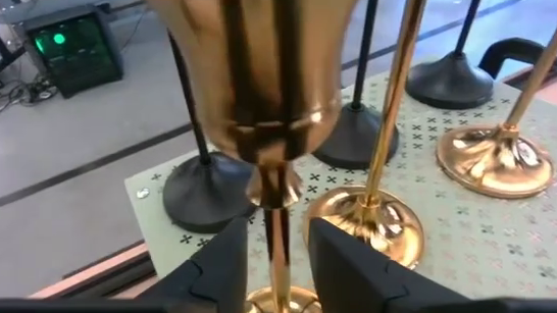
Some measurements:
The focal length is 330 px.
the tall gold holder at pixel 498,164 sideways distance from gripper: 15cm right.
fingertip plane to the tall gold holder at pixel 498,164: 11cm.
